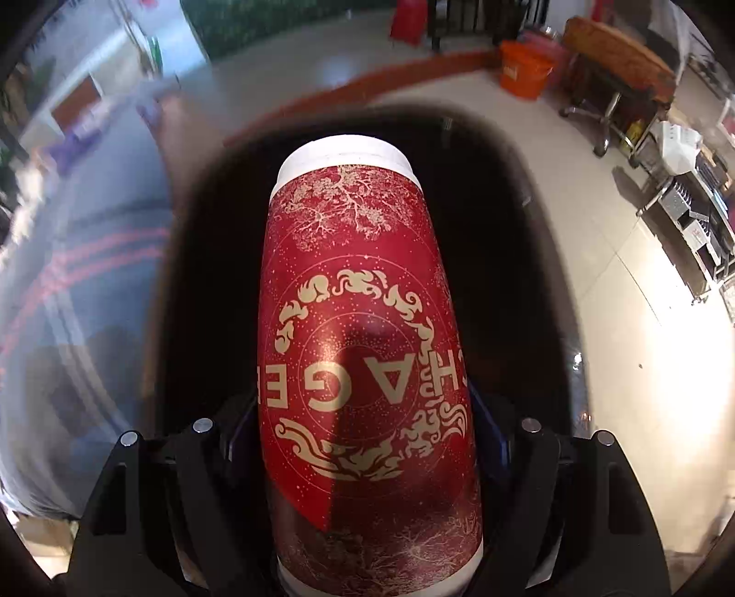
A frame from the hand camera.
Question: Can you tell me which is farther away, pixel (x=273, y=227) or pixel (x=585, y=452)?
Answer: pixel (x=273, y=227)

Question: Which has the larger distance to the camera, pixel (x=433, y=329) or pixel (x=240, y=104)?
Answer: pixel (x=240, y=104)

Question: quick q: pixel (x=397, y=396) farther from cam than pixel (x=499, y=213)?
Answer: No.

Question: Tell me the distance between the camera and pixel (x=395, y=319). (in cm) No need to be exact.
Answer: 8

Question: Can you measure pixel (x=433, y=329) to pixel (x=273, y=227)? (in cm) No need to be exact.
Answer: 7

Question: What's the as-the-crow-flies distance from pixel (x=585, y=452) to pixel (x=397, y=396)? (in cm) No need to be exact.
Answer: 7

